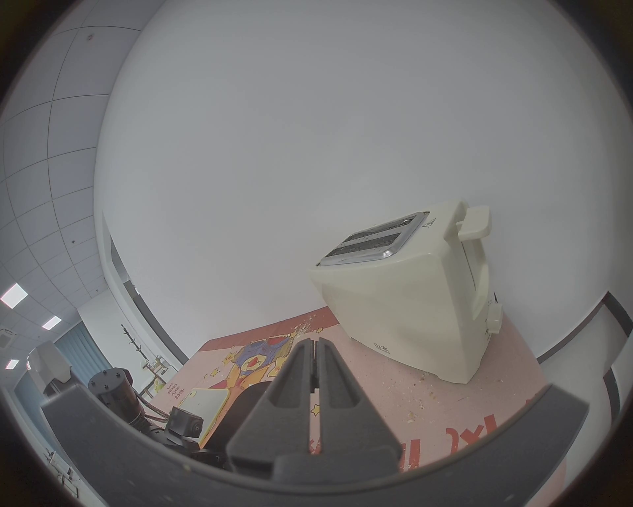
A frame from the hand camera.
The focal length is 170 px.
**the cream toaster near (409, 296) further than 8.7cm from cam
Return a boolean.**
True

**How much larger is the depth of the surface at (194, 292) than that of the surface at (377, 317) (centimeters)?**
52.0cm

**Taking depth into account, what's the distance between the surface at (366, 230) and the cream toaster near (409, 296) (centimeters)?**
15.1cm

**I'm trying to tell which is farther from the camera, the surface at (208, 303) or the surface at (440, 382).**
The surface at (208, 303)

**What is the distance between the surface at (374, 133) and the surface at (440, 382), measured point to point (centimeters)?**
40.2cm

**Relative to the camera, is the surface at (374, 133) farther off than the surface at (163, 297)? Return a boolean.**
False

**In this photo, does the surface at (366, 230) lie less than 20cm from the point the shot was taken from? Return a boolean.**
False

